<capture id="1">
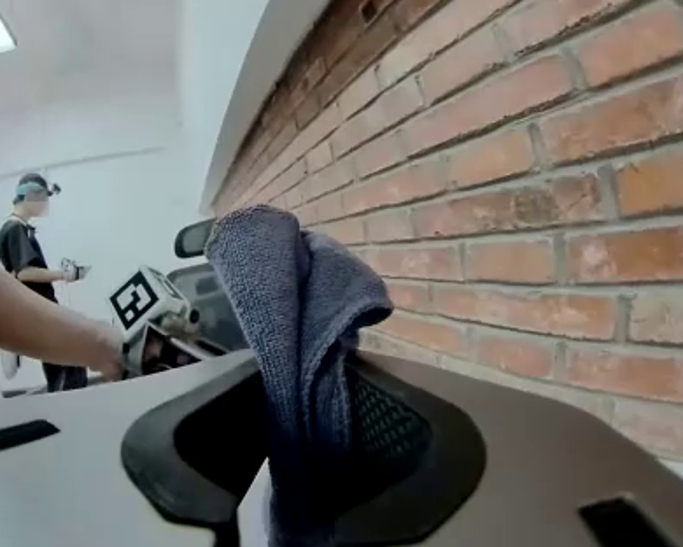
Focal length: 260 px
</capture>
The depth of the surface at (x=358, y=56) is 36 centimeters.
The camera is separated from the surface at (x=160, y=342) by 24 centimeters.
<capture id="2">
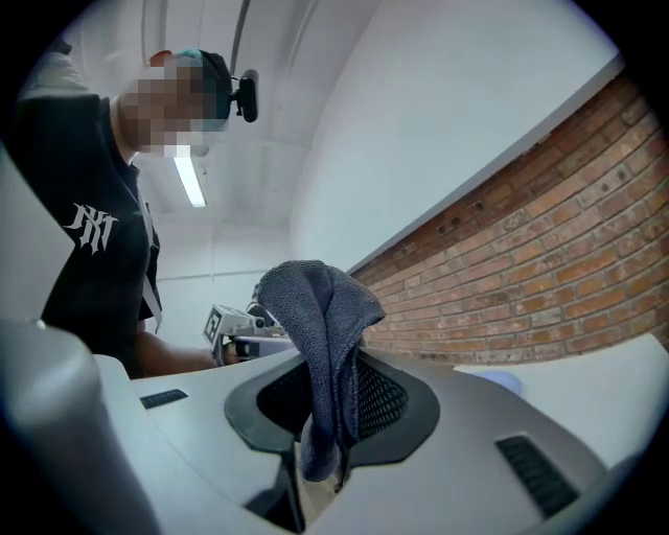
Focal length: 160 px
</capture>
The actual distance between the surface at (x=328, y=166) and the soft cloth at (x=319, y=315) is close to 152 centimeters.
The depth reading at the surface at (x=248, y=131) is 129 centimeters.
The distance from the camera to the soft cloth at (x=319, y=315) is 8 centimeters.
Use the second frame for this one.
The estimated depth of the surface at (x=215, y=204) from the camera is 211 centimeters.
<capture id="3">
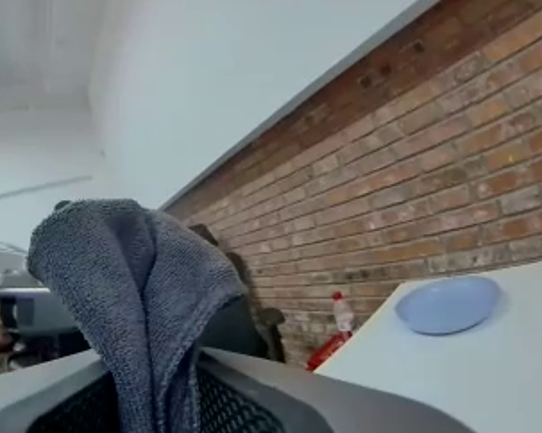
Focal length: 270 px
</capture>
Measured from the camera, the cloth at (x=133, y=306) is 7 centimeters away.
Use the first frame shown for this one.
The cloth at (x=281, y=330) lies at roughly 8 centimeters from the camera.
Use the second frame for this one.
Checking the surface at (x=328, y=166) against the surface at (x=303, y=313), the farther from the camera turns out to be the surface at (x=328, y=166).
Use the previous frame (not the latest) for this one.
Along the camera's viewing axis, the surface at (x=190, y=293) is 190 centimeters out.
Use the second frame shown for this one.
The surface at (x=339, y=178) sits 113 centimeters from the camera.
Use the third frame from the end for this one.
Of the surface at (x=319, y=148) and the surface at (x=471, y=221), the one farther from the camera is the surface at (x=319, y=148).
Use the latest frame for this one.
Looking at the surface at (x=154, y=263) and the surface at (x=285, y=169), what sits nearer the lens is the surface at (x=154, y=263).
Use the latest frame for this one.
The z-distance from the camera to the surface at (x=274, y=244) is 132 centimeters.
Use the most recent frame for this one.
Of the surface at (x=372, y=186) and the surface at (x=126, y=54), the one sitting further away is the surface at (x=126, y=54).
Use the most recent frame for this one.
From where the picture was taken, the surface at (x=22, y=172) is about 176 centimeters away.
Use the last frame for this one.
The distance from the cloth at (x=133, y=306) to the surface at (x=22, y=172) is 281 centimeters.
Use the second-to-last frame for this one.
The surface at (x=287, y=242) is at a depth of 287 centimeters.
